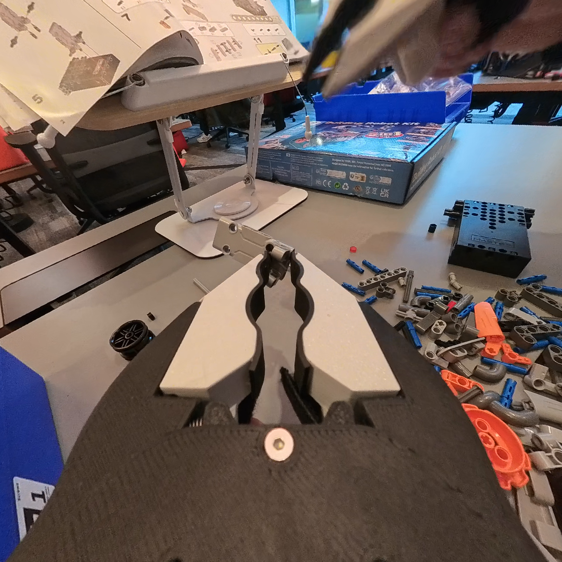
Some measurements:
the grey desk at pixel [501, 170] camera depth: 15.4in
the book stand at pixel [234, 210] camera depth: 14.7in
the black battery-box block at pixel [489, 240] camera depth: 9.2in
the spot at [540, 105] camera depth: 45.6in
